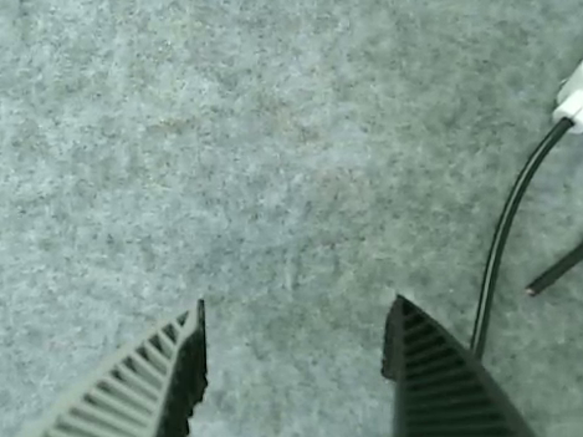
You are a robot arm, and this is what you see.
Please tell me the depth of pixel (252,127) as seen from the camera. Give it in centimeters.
16 cm.
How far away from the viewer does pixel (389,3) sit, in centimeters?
17 cm.
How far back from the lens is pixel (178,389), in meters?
0.10 m.
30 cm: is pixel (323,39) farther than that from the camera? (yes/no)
No.
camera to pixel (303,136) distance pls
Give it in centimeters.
16 cm.
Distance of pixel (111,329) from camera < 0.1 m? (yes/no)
No.
